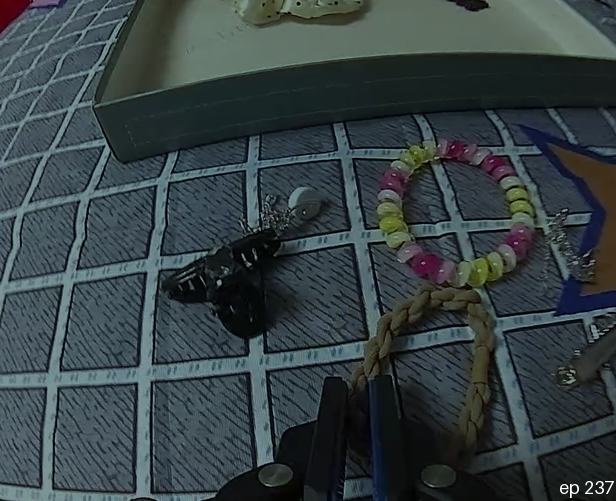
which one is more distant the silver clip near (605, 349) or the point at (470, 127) the point at (470, 127)
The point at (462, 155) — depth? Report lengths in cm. 18.0 cm
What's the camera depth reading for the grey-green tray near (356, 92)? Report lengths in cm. 18.8 cm
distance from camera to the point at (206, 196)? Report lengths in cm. 18.0 cm
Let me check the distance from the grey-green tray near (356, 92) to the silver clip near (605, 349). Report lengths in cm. 14.7 cm
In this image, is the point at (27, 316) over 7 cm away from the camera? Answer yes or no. yes
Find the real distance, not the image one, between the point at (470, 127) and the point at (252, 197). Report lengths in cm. 10.7 cm
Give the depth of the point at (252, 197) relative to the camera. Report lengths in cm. 17.7 cm
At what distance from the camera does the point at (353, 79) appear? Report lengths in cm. 18.3 cm
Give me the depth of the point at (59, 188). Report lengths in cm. 19.3 cm
